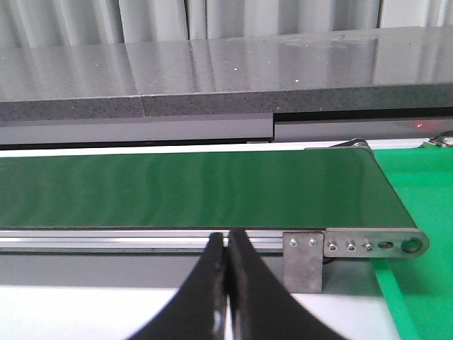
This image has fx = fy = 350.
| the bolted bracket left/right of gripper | Right |
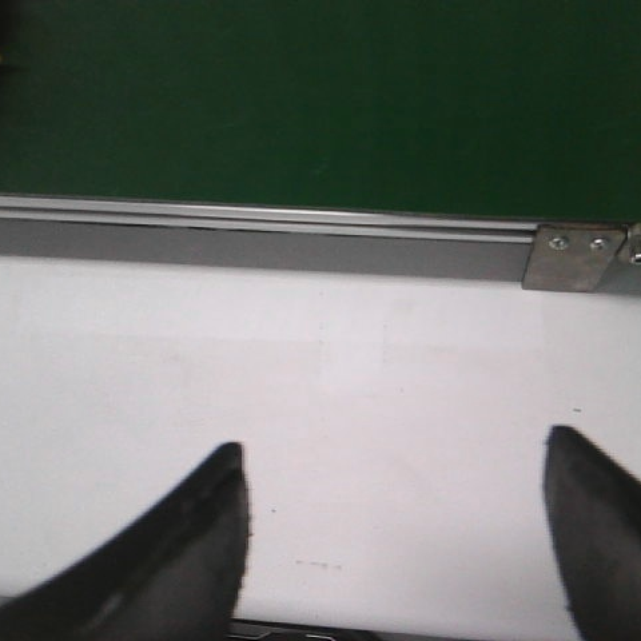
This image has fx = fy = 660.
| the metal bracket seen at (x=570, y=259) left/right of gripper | Right |
